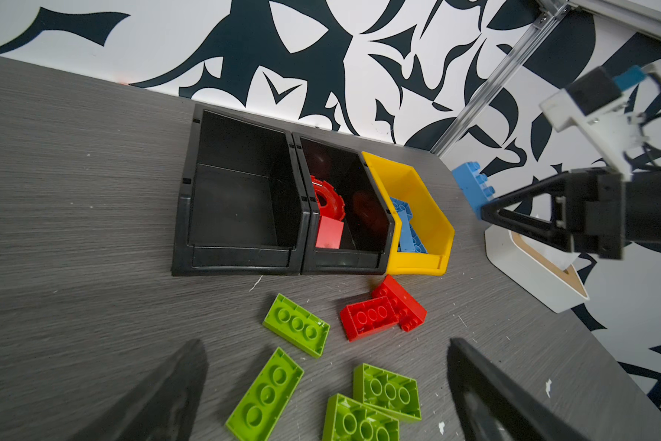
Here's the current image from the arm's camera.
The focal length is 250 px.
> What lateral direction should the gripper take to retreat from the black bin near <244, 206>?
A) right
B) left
A) right
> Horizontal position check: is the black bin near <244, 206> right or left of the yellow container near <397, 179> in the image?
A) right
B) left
B) left
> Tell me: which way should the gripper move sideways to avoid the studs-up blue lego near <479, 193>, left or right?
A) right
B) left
B) left
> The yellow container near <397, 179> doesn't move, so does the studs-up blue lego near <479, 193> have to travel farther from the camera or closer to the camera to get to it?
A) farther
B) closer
A) farther
